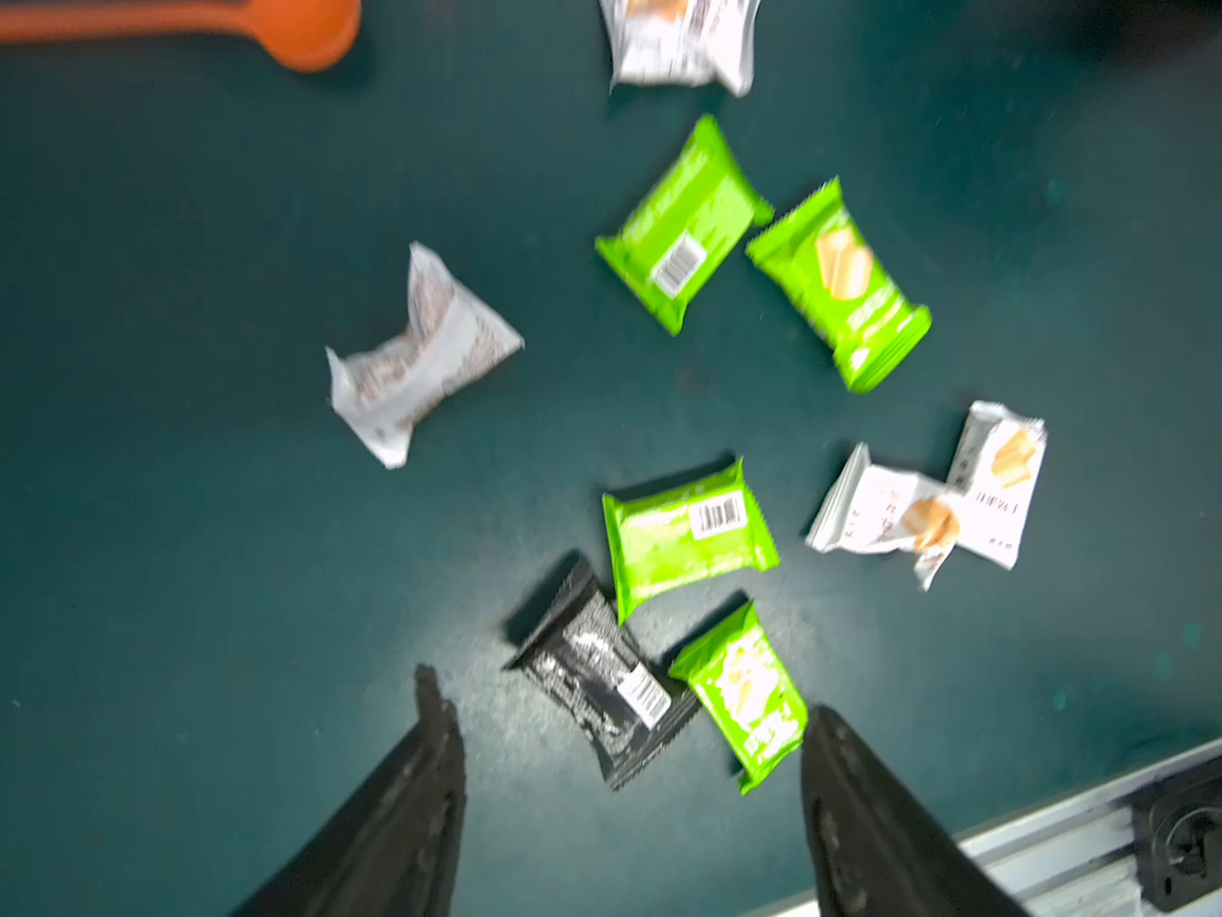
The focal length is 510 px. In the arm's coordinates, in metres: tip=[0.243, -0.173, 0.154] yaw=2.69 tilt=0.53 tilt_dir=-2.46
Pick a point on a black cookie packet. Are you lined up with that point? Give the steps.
Black cookie packet: pixel (579, 657)
Where the gripper would land: (559, 561)
Gap right in the image ≈ 0.007 m
Gap up in the image ≈ -0.035 m
Image right, in the arm's axes = (cos(yaw), sin(yaw)) = (cos(2.69), sin(2.69)) = (-0.900, 0.436)
Image up, in the arm's axes = (-sin(yaw), cos(yaw)) = (-0.436, -0.900)
Move = gap right · image right + gap up · image up = 0.007 · (-0.900, 0.436) + (-0.035) · (-0.436, -0.900) = (0.009, 0.035) m
Target = tip + move = (0.243, -0.173) + (0.009, 0.035) = (0.252, -0.138) m
Distance to move = √(0.009² + 0.035²) = 0.036 m
Lined up (within 0.02 m)? 0.036 ≥ 0.02, so no
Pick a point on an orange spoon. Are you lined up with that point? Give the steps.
Orange spoon: pixel (304, 33)
Where the gripper would land: (559, 561)
Gap right in the image ≈ -0.098 m
Gap up in the image ≈ 0.200 m
Image right, in the arm's axes = (cos(yaw), sin(yaw)) = (cos(2.69), sin(2.69)) = (-0.900, 0.436)
Image up, in the arm's axes = (-sin(yaw), cos(yaw)) = (-0.436, -0.900)
Move = gap right · image right + gap up · image up = -0.098 · (-0.900, 0.436) + 0.200 · (-0.436, -0.900) = (0.001, -0.223) m
Target = tip + move = (0.243, -0.173) + (0.001, -0.223) = (0.244, -0.396) m
Distance to move = √(0.001² + (-0.223)²) = 0.223 m
Lined up (within 0.02 m)? 0.223 ≥ 0.02, so no
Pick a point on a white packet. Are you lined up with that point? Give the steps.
White packet: pixel (391, 383)
Where the gripper would land: (559, 561)
Gap right in the image ≈ -0.064 m
Gap up in the image ≈ 0.071 m
Image right, in the arm's axes = (cos(yaw), sin(yaw)) = (cos(2.69), sin(2.69)) = (-0.900, 0.436)
Image up, in the arm's axes = (-sin(yaw), cos(yaw)) = (-0.436, -0.900)
Move = gap right · image right + gap up · image up = -0.064 · (-0.900, 0.436) + 0.071 · (-0.436, -0.900) = (0.027, -0.092) m
Target = tip + move = (0.243, -0.173) + (0.027, -0.092) = (0.270, -0.265) m
Distance to move = √(0.027² + (-0.092)²) = 0.096 m
Lined up (within 0.02 m)? 0.096 ≥ 0.02, so no
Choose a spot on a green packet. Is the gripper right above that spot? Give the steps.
Green packet: pixel (686, 227)
Where the gripper would land: (559, 561)
Gap right in the image ≈ 0.056 m
Gap up in the image ≈ 0.143 m
Image right, in the arm's axes = (cos(yaw), sin(yaw)) = (cos(2.69), sin(2.69)) = (-0.900, 0.436)
Image up, in the arm's axes = (-sin(yaw), cos(yaw)) = (-0.436, -0.900)
Move = gap right · image right + gap up · image up = 0.056 · (-0.900, 0.436) + 0.143 · (-0.436, -0.900) = (-0.113, -0.104) m
Target = tip + move = (0.243, -0.173) + (-0.113, -0.104) = (0.130, -0.277) m
Distance to move = √((-0.113)² + (-0.104)²) = 0.154 m
Lined up (within 0.02 m)? 0.154 ≥ 0.02, so no
